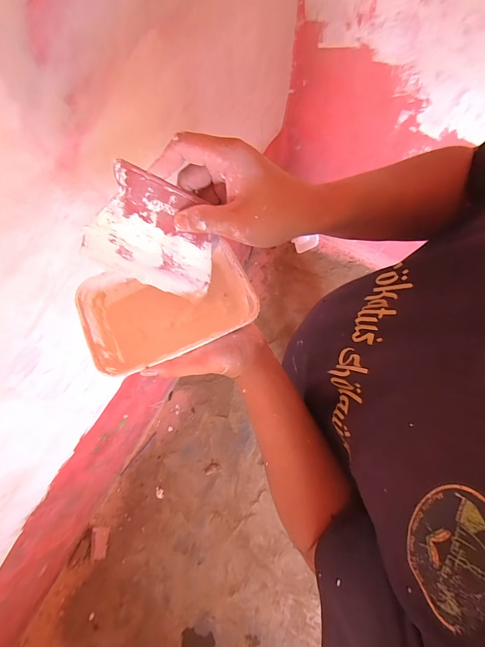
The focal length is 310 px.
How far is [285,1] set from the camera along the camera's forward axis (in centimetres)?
90.1

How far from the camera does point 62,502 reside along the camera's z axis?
101.9 cm

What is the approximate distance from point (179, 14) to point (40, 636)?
7.015ft

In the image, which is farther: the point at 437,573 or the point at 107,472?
the point at 107,472

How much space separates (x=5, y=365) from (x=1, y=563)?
0.71 metres

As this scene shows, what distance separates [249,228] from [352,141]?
1.13 m

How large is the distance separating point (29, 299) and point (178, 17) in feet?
1.82

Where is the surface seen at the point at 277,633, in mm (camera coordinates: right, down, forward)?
(136, 1212, 1204)

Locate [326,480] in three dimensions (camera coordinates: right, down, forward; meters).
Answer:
(0.092, 0.172, 0.337)

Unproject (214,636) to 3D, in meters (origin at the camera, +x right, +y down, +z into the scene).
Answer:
(-0.113, 1.263, 1.244)

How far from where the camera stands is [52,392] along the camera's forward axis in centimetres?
65.8

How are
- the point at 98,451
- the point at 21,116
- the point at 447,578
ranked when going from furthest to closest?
the point at 98,451 > the point at 21,116 > the point at 447,578

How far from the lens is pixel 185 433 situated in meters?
1.46

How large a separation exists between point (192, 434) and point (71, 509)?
533 mm

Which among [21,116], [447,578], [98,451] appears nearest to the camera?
[447,578]

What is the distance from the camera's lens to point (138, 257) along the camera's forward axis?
0.30 m

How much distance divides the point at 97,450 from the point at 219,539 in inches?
29.02

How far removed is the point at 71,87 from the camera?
15.89 inches

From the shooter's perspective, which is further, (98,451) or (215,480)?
(215,480)

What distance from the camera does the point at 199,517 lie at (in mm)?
1389

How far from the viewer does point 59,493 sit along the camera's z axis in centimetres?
98.2

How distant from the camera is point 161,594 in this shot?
4.330 feet

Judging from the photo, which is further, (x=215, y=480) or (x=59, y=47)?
(x=215, y=480)
